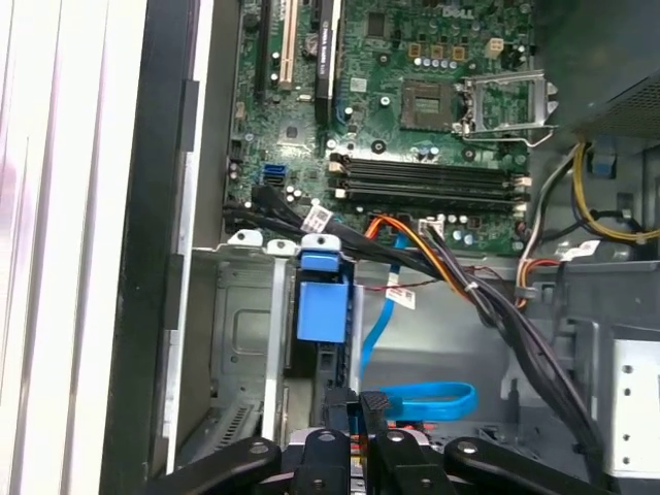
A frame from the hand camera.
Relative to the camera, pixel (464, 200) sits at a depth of 30.4 cm.
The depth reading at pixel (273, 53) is 32.7 cm.
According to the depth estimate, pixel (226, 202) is 30.8 cm from the camera.
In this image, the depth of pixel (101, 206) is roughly 34.1 cm.
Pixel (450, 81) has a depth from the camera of 33.9 cm.
